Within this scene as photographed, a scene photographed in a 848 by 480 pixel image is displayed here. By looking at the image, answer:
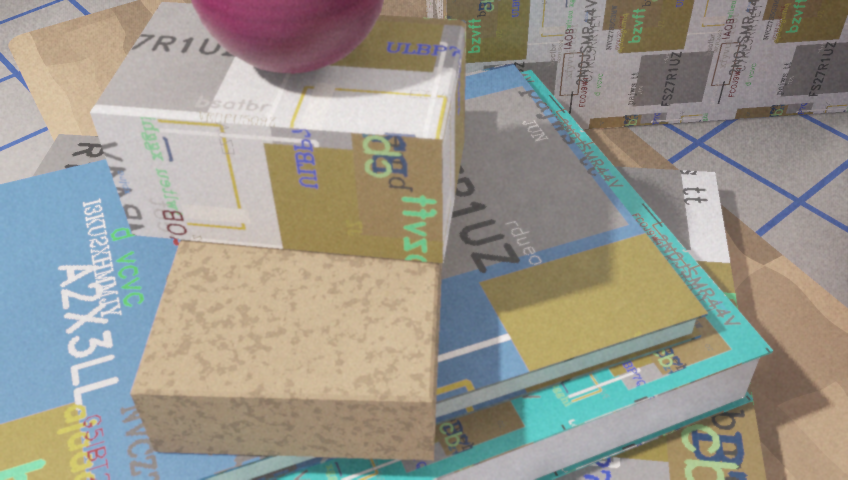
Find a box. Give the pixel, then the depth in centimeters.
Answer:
(290, 140), 19.6 centimeters

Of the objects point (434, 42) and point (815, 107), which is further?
point (815, 107)

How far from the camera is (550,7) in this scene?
12.79 inches

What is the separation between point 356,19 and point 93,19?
28.9 cm

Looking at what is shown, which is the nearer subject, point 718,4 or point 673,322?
point 673,322

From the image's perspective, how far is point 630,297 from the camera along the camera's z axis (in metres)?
0.242

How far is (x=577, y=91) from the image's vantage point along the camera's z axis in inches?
13.86

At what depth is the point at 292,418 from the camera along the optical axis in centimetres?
19.8

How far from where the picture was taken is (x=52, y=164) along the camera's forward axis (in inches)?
13.22

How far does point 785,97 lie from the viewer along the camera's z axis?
0.363 meters

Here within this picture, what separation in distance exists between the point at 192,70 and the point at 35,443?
9.4 cm

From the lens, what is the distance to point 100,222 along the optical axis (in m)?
0.266

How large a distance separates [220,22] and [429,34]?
5.3 cm

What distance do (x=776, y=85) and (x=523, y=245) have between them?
0.163 m

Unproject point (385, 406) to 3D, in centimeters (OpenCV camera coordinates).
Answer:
(-0.8, 3.5, 19.3)

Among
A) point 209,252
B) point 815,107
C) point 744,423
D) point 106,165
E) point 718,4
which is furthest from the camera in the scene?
point 815,107

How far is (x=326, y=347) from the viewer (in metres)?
0.201

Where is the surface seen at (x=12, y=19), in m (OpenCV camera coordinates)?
(-0.195, -0.105, 0.434)
